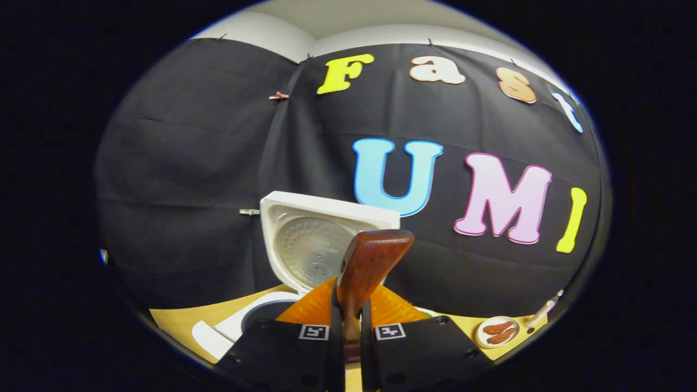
(1) Is the camera more than 12 centimeters away from pixel (271, 226)? Answer yes or no.
Solution: yes
(2) Can you see whether pixel (422, 164) or pixel (257, 262) is farther from the camera? Tell me briefly.
Solution: Pixel (257, 262) sits farther back.
(3) Could you estimate how far pixel (344, 159) is from the camera? Tell me briefly.
Solution: Looks like 65.6 centimeters.
(4) Range to pixel (489, 136)? Tell me briefly.
Solution: I'd estimate 42.6 centimeters.
(5) Depth estimate for pixel (211, 130), please. Tell me briefly.
Solution: Looks like 63.0 centimeters.
(6) At what distance from the camera does pixel (489, 262) appear? Tell me briefly.
Solution: That's 43.0 centimeters.
(7) What's the distance between pixel (271, 226) and pixel (489, 136)? Tell me briefly.
Solution: I'd say 71.8 centimeters.
(8) Between pixel (489, 262) and pixel (257, 262), how far is it? Tell me briefly.
Solution: Around 103.9 centimeters.
